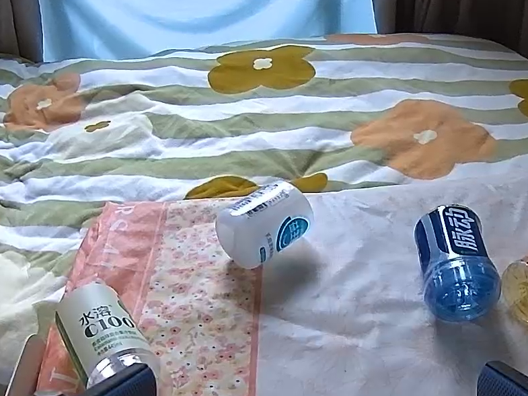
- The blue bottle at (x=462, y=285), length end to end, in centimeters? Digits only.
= 10.0
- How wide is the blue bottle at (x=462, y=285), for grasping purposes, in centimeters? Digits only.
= 5.6
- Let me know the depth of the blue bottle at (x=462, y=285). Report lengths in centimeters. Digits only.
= 38.5
